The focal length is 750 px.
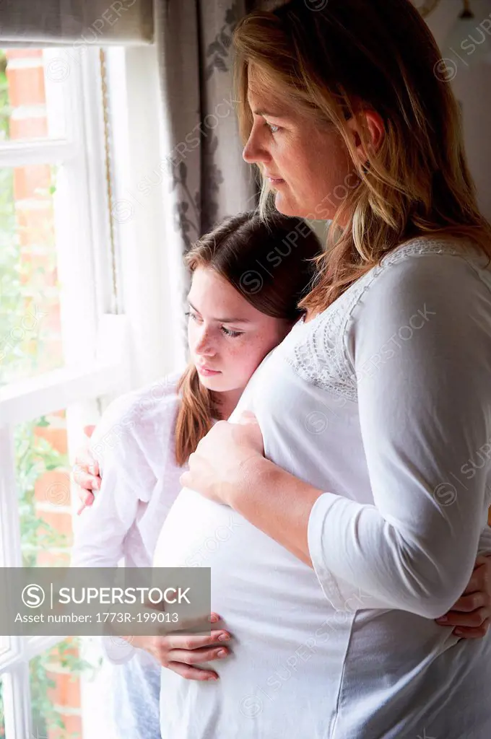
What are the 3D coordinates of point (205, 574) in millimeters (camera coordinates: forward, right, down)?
(1124, -60, 308)

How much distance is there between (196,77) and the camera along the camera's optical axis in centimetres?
160

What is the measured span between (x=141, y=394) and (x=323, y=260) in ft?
1.52

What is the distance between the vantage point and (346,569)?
2.83ft

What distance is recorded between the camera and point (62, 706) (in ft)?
6.09

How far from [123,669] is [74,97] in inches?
48.8

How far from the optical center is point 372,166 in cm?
92

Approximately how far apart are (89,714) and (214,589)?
98 cm

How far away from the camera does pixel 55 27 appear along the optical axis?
131cm

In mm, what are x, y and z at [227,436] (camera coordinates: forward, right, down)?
(1095, -27, 99)

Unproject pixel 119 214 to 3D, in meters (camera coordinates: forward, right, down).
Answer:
(1.76, -0.30, -0.36)

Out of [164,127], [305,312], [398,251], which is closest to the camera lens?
[398,251]

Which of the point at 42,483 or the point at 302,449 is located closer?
the point at 302,449

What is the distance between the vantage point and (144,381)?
1.84 metres

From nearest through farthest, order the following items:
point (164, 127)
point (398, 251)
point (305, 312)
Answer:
point (398, 251)
point (305, 312)
point (164, 127)

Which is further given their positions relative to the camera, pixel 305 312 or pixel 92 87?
pixel 92 87

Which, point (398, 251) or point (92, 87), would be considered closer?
point (398, 251)

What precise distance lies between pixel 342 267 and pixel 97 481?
68 centimetres

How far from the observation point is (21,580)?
5.29ft

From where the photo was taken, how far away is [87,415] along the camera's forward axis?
1.84 meters

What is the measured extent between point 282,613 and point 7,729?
3.10ft

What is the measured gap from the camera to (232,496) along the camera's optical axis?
40.1 inches

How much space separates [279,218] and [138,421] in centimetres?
47
